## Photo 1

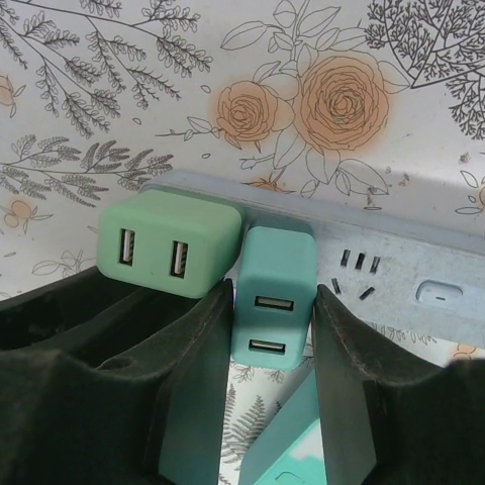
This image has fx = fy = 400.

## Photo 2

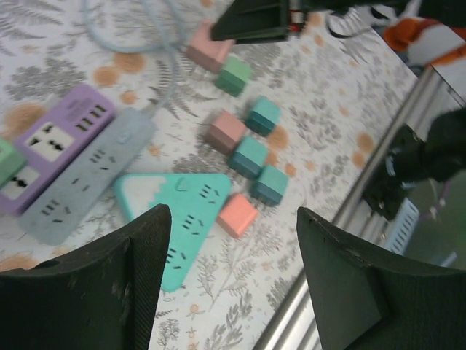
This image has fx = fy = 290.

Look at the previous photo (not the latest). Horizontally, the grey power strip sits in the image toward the right.
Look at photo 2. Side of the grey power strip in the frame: left.
